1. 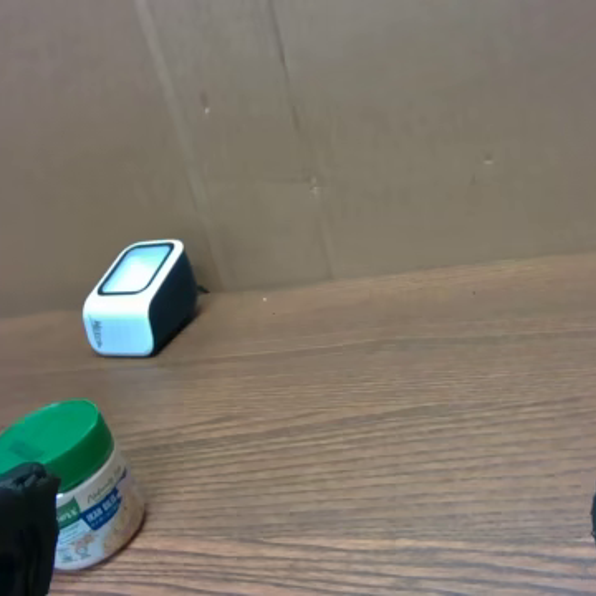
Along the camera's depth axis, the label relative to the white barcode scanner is closer.
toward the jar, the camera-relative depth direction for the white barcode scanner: closer
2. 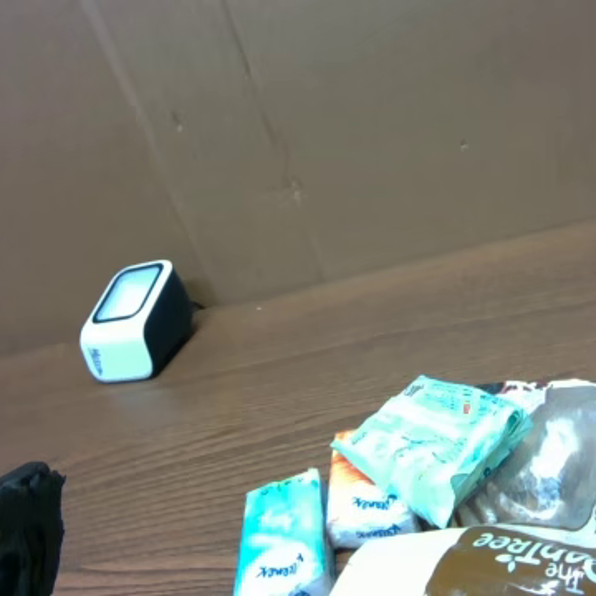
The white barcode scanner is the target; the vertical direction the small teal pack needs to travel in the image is up.
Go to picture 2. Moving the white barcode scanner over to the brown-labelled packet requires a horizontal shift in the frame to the right.
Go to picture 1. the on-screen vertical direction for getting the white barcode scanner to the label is down
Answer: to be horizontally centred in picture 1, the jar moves right.
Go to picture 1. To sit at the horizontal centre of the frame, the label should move right.
